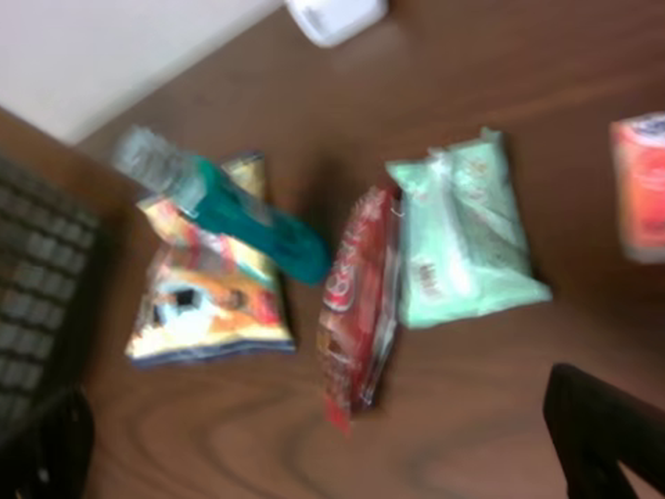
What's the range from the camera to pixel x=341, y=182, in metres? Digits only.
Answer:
0.396
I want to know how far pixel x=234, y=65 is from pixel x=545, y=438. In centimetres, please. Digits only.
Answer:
57.9
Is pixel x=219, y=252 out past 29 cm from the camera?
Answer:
Yes
